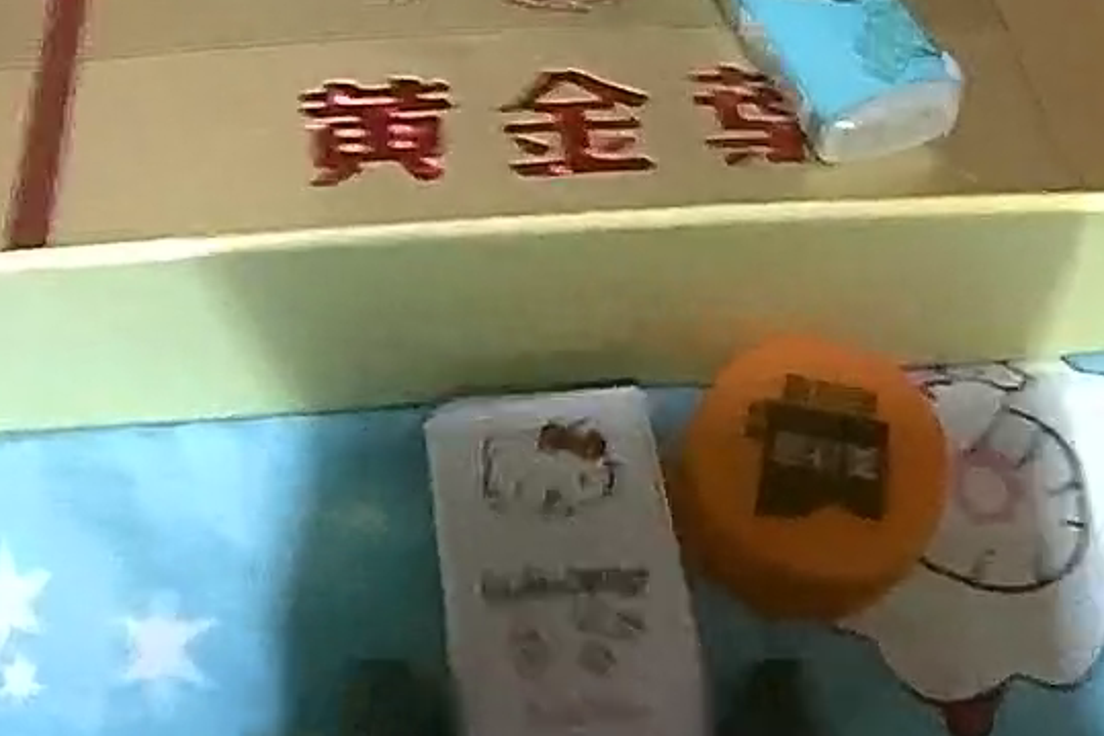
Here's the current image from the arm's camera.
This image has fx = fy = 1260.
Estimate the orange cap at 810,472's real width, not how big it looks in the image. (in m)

0.029 m

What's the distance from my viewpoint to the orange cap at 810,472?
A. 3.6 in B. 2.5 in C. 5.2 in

C.

